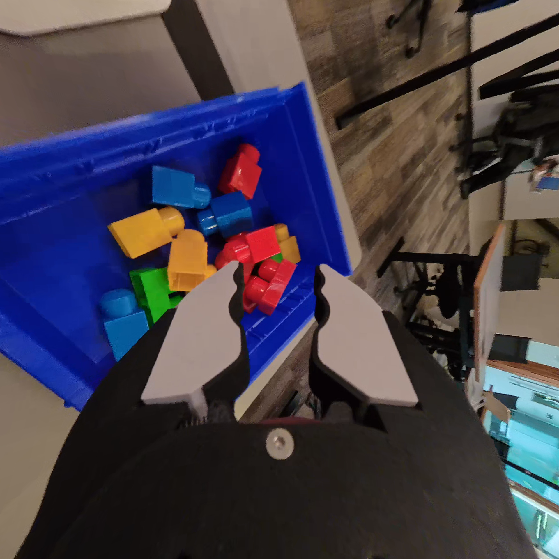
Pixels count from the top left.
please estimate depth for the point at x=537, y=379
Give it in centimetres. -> 296.6
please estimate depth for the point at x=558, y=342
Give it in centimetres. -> 461.5
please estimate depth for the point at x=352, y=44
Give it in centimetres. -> 153.4
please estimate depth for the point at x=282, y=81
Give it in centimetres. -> 31.9
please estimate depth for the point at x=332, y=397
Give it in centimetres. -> 7.2
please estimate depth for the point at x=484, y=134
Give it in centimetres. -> 326.6
